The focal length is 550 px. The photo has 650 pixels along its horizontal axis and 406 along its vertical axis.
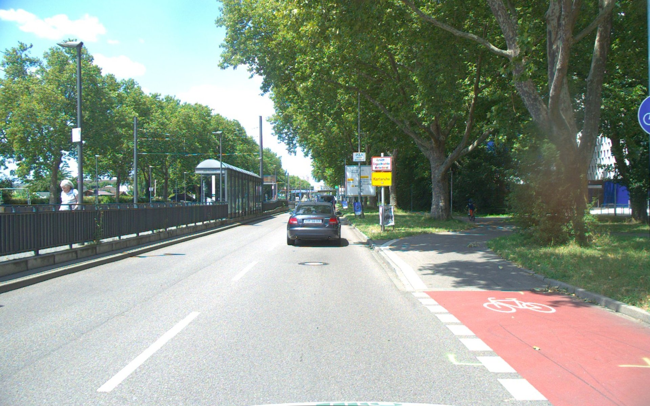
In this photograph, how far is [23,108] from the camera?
53.1m

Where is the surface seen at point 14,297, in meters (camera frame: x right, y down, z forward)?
(-4.77, 1.41, 8.24)

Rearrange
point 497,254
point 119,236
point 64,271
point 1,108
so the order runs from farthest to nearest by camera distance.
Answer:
point 1,108
point 119,236
point 497,254
point 64,271

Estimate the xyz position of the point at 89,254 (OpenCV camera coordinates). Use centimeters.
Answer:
(-555, 121, 1258)

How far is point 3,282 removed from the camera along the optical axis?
347 inches

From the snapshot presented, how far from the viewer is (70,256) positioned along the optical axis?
38.2 feet

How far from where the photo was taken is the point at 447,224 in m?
30.1

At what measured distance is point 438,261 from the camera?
13.0 meters

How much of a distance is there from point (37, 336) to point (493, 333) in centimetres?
511

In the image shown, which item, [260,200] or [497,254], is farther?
[260,200]

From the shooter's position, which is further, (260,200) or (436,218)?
(260,200)

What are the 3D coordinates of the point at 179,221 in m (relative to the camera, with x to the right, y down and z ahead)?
(-5.74, 0.77, 20.79)

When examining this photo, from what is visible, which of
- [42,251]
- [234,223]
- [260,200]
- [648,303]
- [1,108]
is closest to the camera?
[648,303]

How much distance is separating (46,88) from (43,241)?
5038cm

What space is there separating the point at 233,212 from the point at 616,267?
989 inches

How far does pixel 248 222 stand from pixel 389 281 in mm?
24789

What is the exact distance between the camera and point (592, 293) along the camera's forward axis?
8.77 metres

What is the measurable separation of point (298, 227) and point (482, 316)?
418 inches

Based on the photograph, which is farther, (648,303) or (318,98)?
(318,98)

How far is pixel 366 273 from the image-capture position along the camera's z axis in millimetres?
11817

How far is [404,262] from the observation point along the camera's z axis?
12932mm

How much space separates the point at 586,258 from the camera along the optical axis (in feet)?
38.7

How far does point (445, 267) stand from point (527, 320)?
501cm
